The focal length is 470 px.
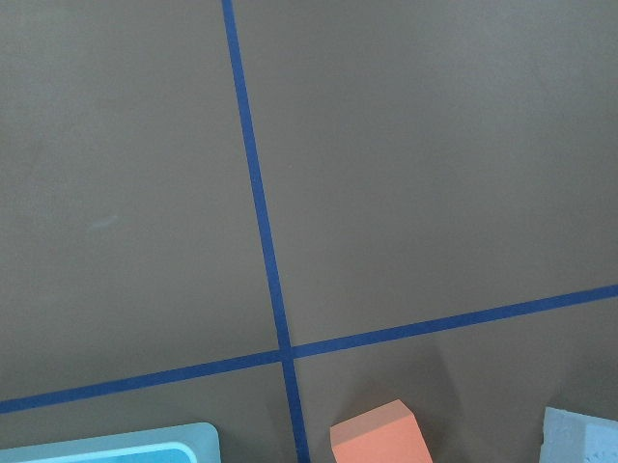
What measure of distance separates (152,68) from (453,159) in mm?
288

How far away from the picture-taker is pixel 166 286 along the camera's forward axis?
396 mm

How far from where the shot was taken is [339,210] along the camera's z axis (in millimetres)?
412

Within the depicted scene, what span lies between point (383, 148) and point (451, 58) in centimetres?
11.0

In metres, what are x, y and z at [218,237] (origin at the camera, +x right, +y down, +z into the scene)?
(-0.113, 0.006, 0.405)

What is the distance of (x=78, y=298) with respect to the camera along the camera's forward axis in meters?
0.393

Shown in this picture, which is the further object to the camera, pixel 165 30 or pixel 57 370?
pixel 165 30

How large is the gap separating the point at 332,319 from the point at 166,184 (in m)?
0.186

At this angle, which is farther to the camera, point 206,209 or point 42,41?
point 42,41

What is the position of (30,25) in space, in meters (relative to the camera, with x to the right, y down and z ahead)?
(-0.300, -0.193, 0.439)

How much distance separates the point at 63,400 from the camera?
37.7cm

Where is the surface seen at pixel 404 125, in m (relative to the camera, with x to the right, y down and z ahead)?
(0.048, -0.095, 0.428)

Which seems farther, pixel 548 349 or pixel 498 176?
pixel 498 176

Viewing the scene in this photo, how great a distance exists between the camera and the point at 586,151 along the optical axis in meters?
0.427

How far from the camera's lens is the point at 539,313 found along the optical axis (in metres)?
0.398

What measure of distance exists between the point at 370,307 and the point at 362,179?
0.111 meters

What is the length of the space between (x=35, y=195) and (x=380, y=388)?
340 millimetres

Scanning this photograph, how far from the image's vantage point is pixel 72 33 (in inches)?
17.24

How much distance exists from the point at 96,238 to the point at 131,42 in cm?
18.6

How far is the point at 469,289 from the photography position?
1.316ft

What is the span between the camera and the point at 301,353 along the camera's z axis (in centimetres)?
38.8
